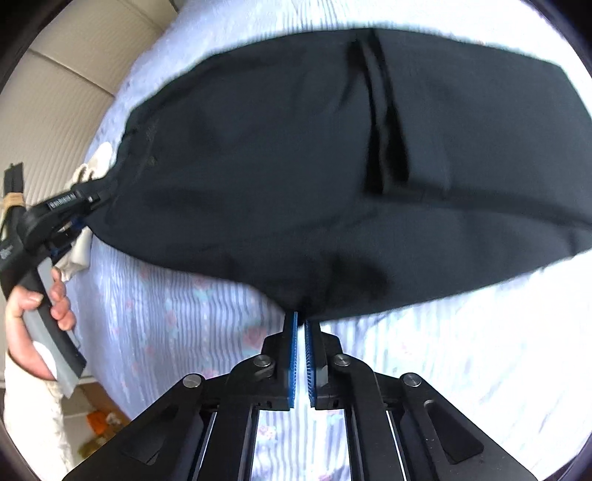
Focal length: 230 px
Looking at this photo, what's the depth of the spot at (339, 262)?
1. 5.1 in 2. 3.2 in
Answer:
1.
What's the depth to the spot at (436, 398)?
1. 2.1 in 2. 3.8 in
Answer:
1.
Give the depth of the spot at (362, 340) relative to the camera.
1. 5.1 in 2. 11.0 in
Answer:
1.
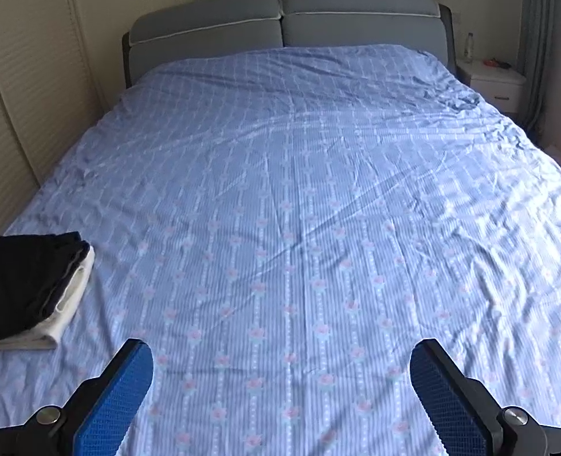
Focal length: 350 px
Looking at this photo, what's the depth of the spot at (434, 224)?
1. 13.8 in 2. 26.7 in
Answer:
2.
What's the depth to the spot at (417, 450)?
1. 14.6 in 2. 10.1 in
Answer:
1.
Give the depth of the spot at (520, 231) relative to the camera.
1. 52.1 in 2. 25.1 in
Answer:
2.
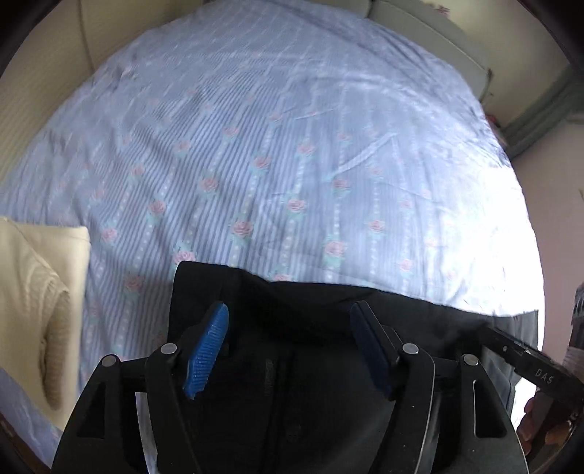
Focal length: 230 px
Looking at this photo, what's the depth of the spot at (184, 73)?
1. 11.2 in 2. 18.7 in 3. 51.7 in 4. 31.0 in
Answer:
1.
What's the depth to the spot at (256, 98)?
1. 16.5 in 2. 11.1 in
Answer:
2.
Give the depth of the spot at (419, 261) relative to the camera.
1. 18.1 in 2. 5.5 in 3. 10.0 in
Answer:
3.
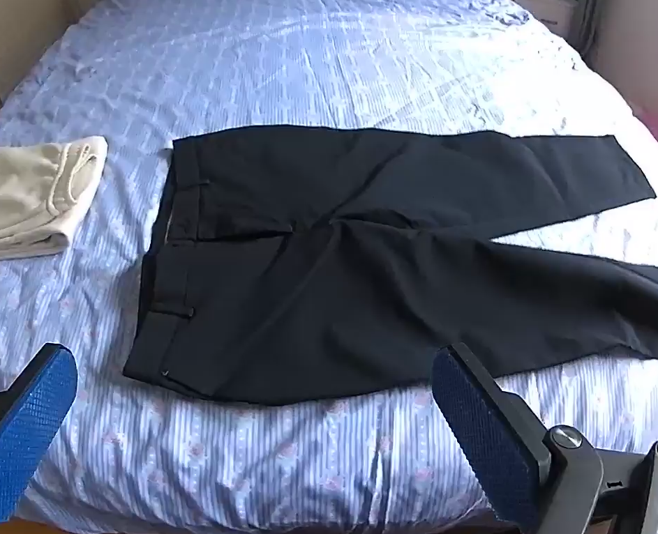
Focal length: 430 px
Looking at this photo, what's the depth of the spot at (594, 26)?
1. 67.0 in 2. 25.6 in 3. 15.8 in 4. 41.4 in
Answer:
1.
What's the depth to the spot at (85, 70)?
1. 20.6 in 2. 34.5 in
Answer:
2.
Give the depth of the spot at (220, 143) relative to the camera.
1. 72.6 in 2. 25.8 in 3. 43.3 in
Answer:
2.
